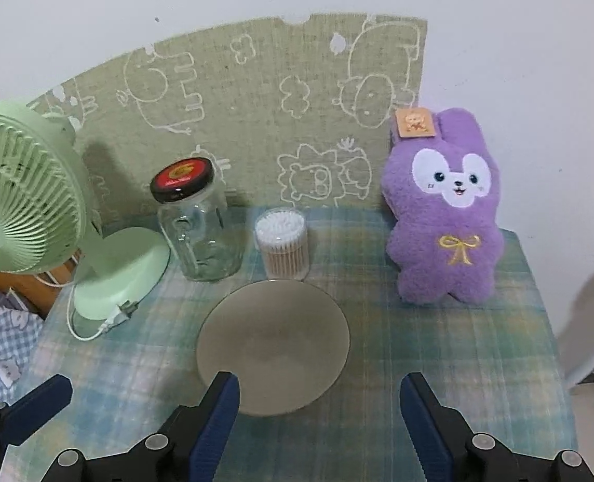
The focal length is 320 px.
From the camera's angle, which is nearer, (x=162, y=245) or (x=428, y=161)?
(x=428, y=161)

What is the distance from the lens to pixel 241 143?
406 millimetres

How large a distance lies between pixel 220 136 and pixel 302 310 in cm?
26.0

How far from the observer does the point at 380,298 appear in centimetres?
34.2

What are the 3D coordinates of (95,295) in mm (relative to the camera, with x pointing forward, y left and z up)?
(372, 277, -62)

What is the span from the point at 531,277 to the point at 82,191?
20.55 inches

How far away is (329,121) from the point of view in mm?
370

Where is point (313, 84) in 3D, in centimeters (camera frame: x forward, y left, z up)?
(34.0, -1.6, 18.3)

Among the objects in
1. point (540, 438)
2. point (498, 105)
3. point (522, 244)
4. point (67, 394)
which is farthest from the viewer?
point (522, 244)

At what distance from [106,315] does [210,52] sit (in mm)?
349

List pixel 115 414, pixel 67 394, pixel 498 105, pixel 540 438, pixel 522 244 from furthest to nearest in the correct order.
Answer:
pixel 522 244
pixel 498 105
pixel 115 414
pixel 540 438
pixel 67 394

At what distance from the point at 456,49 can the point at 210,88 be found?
287 millimetres

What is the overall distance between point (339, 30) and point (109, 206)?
457 millimetres

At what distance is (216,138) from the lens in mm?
404

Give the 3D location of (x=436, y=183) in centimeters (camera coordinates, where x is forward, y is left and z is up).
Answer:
(29.6, -13.7, 6.1)

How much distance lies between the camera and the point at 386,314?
32.5 cm

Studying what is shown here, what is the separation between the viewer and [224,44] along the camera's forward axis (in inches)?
12.40

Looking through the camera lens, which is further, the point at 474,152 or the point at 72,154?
the point at 474,152

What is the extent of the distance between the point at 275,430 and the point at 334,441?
0.177 feet

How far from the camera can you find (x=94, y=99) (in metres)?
0.364

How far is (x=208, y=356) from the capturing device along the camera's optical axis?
0.241 m

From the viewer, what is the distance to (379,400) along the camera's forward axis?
25.6 cm

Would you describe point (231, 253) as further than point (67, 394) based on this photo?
Yes
